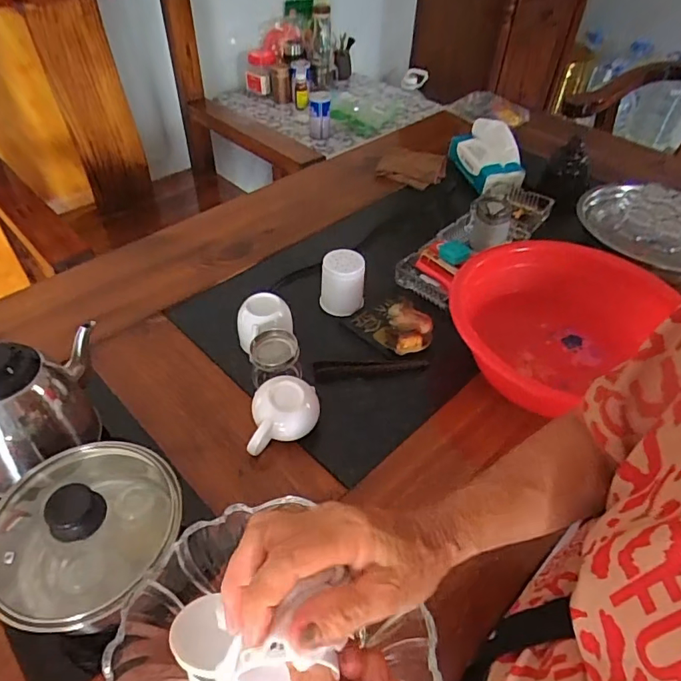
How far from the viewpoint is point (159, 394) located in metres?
0.628

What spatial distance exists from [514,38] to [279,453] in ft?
7.112

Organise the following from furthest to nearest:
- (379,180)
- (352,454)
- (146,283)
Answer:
(379,180) → (146,283) → (352,454)

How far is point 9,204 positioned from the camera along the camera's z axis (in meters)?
1.023

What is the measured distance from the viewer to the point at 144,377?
25.17 inches

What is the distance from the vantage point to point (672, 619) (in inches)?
9.26

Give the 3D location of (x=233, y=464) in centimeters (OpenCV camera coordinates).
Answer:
(-12.3, 14.3, 57.2)

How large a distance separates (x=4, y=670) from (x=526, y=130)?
141.6 centimetres

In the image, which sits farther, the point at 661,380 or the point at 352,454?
the point at 352,454

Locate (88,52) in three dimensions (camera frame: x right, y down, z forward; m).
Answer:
(-0.615, -0.703, 1.201)

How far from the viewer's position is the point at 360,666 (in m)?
0.260

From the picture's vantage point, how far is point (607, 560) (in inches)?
10.82

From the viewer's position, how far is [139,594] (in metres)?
0.393

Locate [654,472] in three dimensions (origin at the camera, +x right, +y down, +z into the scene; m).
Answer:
(0.186, 0.078, 0.299)

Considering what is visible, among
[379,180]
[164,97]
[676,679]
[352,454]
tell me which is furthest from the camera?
[164,97]

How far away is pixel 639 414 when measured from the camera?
1.079 feet

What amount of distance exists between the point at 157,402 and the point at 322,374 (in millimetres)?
212

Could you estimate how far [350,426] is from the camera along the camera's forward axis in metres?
0.618

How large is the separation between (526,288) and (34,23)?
1.224 metres

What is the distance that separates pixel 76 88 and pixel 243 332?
3.271ft

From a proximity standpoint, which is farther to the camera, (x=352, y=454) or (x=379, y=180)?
(x=379, y=180)

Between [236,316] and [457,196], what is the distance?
584mm

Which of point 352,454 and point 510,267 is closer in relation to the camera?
point 352,454
